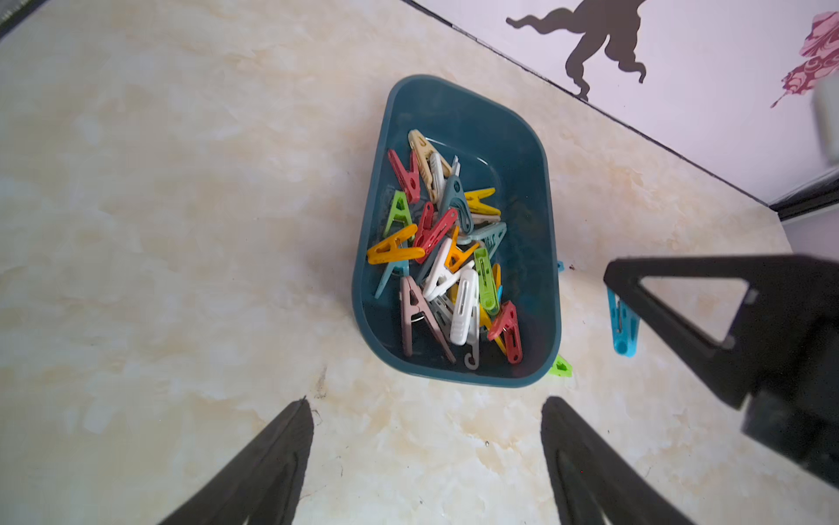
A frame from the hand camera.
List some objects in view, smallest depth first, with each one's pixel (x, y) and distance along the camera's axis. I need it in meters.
1. white clothespin: [466, 300]; 0.231 m
2. red clothespin: [413, 303]; 0.238 m
3. white clothespin: [440, 279]; 0.243 m
4. red clothespin: [506, 322]; 0.246 m
5. yellow clothespin: [388, 250]; 0.250 m
6. green clothespin: [488, 296]; 0.256 m
7. red clothespin: [428, 237]; 0.258 m
8. orange clothespin: [455, 258]; 0.264 m
9. green clothespin: [400, 211]; 0.269 m
10. red clothespin: [409, 180]; 0.282 m
11. green clothespin: [560, 367]; 0.290 m
12. white clothespin: [435, 160]; 0.296 m
13. yellow clothespin: [423, 149]; 0.300 m
14. yellow clothespin: [473, 198]; 0.307 m
15. dark teal plastic basket: [494, 147]; 0.325 m

